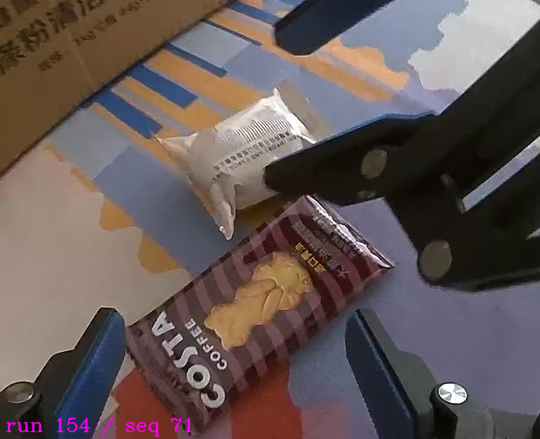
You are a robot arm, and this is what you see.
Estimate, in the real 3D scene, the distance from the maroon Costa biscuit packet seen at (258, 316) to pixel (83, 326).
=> 70mm
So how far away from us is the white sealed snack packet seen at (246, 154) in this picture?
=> 140mm
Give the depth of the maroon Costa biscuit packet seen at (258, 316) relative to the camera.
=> 133mm
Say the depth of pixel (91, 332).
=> 97mm
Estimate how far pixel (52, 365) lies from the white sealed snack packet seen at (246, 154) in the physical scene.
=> 94mm
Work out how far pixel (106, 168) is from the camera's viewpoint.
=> 173mm
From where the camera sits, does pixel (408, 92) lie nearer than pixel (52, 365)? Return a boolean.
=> False
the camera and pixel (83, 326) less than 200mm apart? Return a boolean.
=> True
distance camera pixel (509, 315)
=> 136mm
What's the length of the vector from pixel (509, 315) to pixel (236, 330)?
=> 107mm
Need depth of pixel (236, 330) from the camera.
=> 132mm
